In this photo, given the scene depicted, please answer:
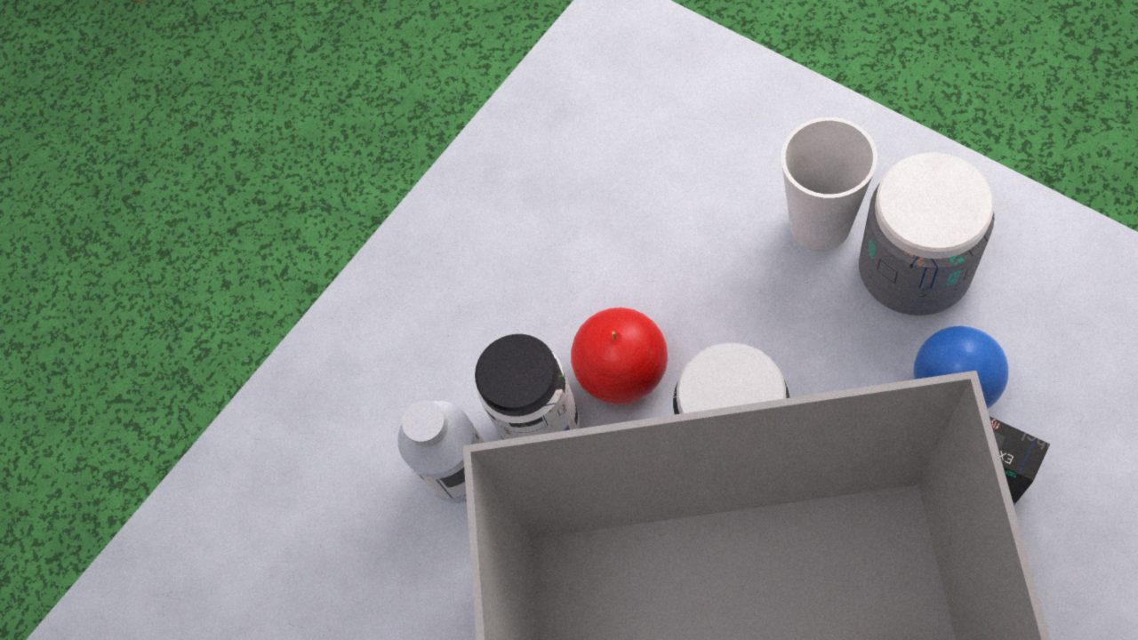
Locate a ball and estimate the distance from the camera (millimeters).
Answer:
(963, 357), 830 millimeters

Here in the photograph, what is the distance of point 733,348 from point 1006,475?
205 millimetres

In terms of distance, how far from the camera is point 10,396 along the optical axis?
169.6 centimetres

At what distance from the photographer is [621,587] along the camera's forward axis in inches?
33.84

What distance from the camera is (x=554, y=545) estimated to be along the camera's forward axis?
0.88m

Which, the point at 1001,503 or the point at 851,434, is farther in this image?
the point at 851,434

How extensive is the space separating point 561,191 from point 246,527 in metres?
0.38

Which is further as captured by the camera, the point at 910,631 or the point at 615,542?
the point at 615,542

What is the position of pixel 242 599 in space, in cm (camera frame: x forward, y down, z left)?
(89.8, 21.5, 25.1)

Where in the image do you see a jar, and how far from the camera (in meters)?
[925, 233], 0.826 meters

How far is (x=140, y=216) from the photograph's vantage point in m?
1.79

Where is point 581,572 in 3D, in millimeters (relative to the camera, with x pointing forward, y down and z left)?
(868, 188, -10)

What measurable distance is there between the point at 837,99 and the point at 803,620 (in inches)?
17.61

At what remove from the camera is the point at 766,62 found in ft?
3.39

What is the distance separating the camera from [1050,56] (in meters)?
1.70

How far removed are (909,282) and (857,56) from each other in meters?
0.96

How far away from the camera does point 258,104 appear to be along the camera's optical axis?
1853 millimetres

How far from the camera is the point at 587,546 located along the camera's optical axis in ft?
2.87

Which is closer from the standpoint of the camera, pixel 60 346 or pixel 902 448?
pixel 902 448
